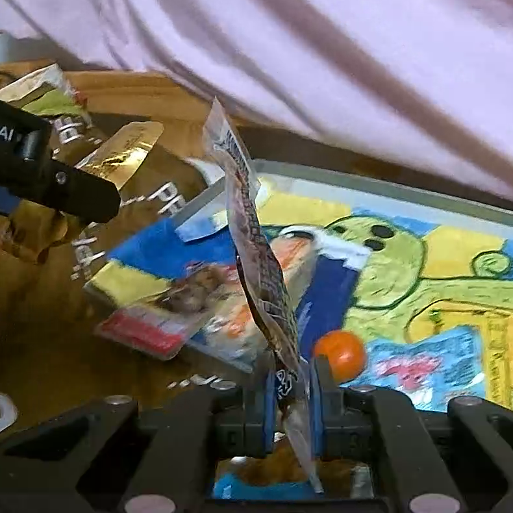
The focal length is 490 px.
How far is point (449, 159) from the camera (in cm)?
43.3
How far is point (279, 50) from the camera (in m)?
0.461
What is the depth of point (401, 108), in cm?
43.2
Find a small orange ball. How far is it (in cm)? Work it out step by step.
Pixel: (343, 349)
Edges: (326, 333), (359, 373)
Size in the image = √((359 − 326)² + (373 − 333)²) = 52 px
Actual size ≈ 3.2 cm
Distance = focal length × actual size ÷ size in the image = 490 × 3.2 ÷ 52 = 30.2 cm
